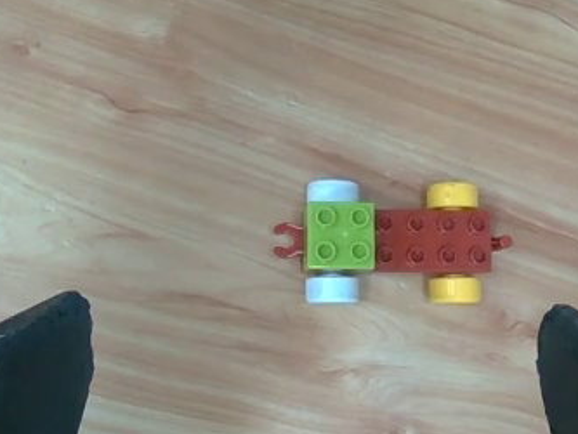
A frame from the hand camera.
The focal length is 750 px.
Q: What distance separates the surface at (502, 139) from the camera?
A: 0.409 m.
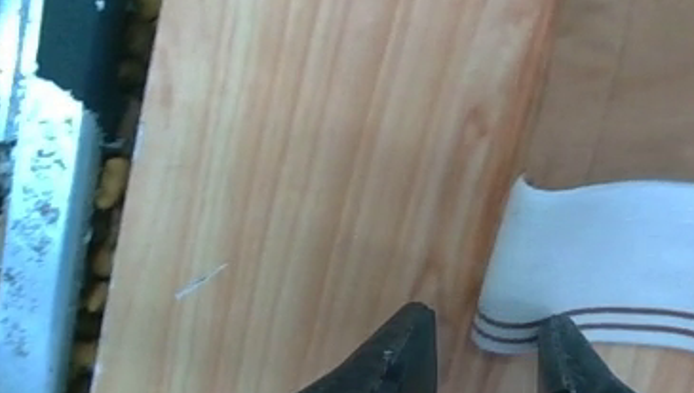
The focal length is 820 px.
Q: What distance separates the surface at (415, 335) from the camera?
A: 0.135 m.
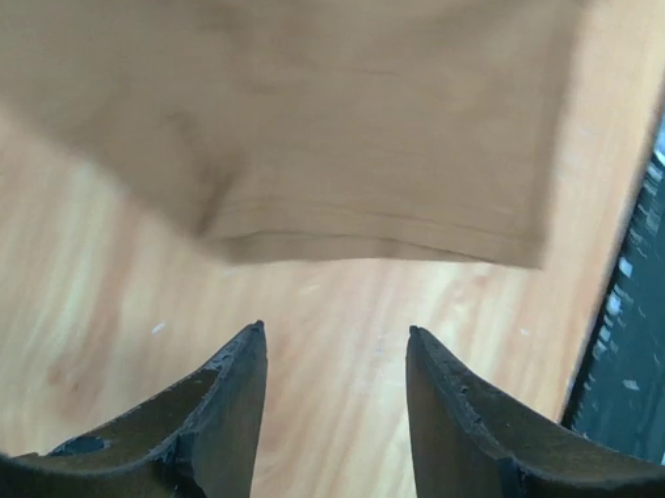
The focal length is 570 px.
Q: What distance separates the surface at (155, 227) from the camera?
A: 0.299 m.
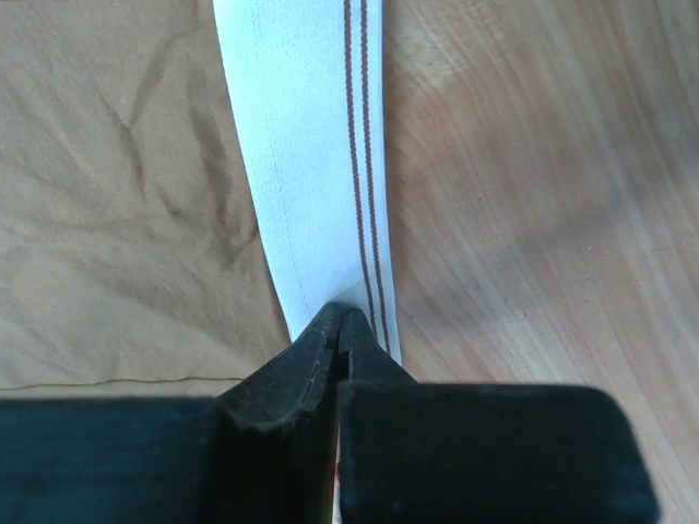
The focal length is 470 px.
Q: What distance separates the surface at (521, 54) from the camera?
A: 0.105 m.
